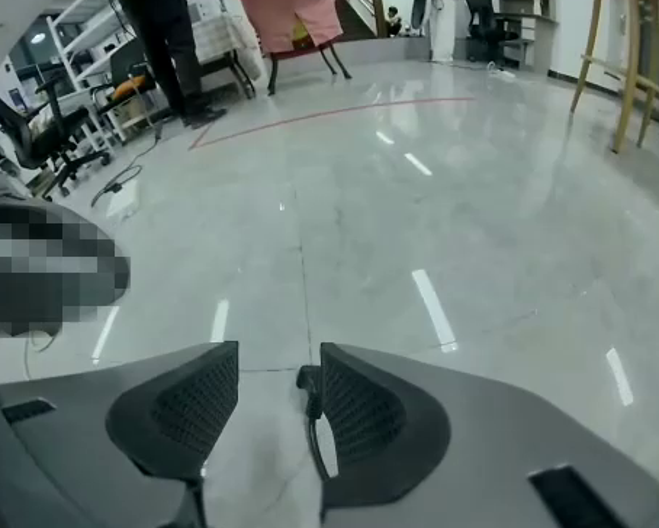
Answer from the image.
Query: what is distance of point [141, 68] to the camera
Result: roughly 100.7 centimeters
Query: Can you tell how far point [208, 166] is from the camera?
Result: roughly 52.7 centimeters
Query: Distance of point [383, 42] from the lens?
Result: roughly 193.0 centimeters
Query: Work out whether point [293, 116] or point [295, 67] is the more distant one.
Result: point [295, 67]
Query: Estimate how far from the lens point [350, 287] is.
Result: roughly 25.0 centimeters
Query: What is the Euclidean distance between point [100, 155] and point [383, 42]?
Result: roughly 325.0 centimeters
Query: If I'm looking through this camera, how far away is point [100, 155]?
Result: roughly 94.3 centimeters
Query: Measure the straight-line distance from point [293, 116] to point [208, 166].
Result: roughly 41.4 centimeters
